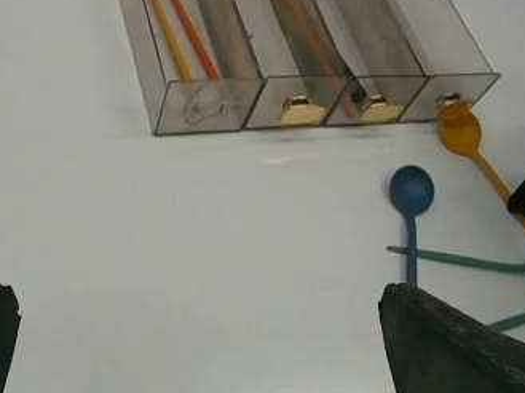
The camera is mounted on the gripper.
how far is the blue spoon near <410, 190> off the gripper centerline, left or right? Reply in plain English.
Best guess: 6.6 inches to the right.

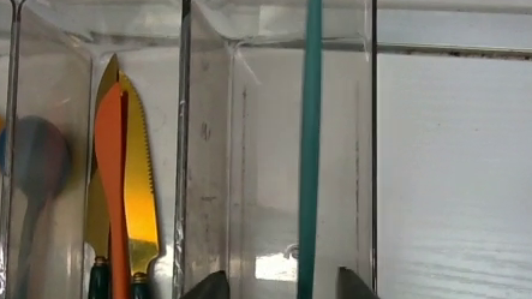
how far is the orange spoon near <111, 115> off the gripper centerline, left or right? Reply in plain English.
Best guess: 3.7 inches to the left.

